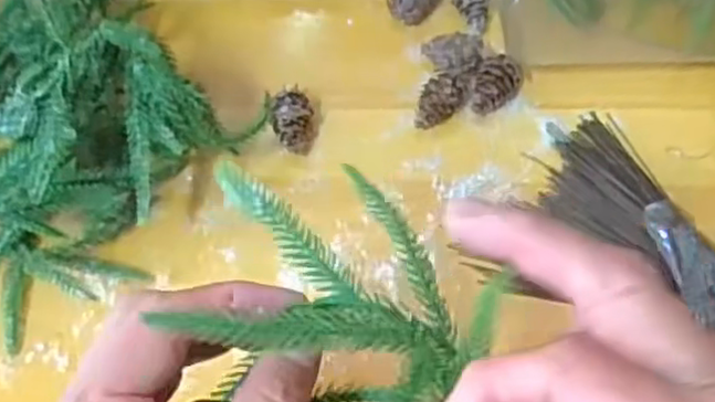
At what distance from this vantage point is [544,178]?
391mm

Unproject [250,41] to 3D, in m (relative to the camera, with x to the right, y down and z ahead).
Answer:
(-0.065, -0.098, 0.465)

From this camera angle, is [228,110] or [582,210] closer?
[582,210]

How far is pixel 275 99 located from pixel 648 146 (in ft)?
0.67

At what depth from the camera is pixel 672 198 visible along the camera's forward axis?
382mm

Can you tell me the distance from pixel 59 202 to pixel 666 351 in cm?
31.9

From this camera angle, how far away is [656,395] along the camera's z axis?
0.17 metres

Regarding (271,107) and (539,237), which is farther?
(271,107)

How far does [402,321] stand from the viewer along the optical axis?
226 mm

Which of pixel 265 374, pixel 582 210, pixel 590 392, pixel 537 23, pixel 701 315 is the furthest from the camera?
pixel 537 23

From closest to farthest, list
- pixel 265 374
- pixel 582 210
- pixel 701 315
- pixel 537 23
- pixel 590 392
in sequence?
pixel 590 392, pixel 265 374, pixel 701 315, pixel 582 210, pixel 537 23

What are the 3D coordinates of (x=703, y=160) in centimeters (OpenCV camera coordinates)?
(18.6, -2.2, 38.7)

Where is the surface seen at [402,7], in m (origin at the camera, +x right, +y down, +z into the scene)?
(0.027, -0.114, 0.436)

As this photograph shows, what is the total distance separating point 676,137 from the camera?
0.40 m

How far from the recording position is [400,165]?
1.342ft

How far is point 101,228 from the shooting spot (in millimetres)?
403

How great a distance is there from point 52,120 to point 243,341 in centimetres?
20.8

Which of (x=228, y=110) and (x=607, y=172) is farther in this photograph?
(x=228, y=110)

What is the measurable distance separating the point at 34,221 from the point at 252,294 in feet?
0.68

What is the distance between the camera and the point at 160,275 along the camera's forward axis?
403mm

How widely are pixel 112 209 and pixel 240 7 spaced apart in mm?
155

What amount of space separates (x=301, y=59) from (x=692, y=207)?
240 mm

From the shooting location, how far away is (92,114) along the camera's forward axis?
417mm
